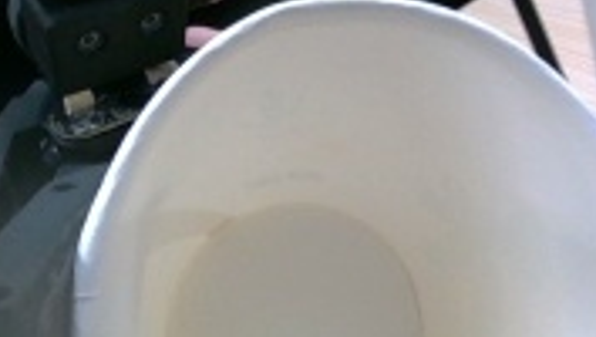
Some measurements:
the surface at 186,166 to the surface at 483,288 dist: 50 millimetres
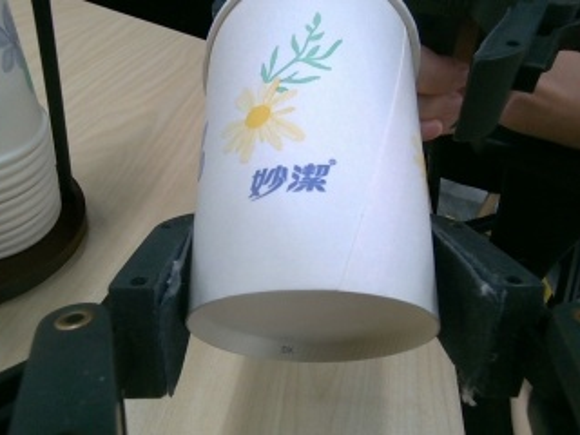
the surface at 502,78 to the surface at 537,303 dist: 56 millimetres
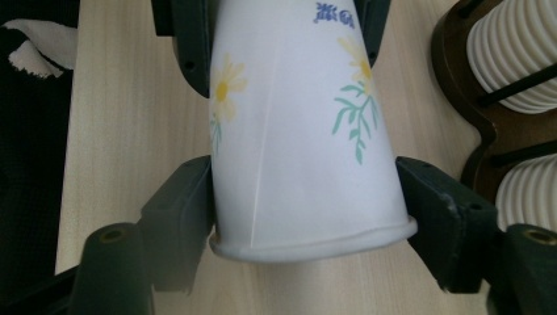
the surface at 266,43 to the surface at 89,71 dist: 128 millimetres
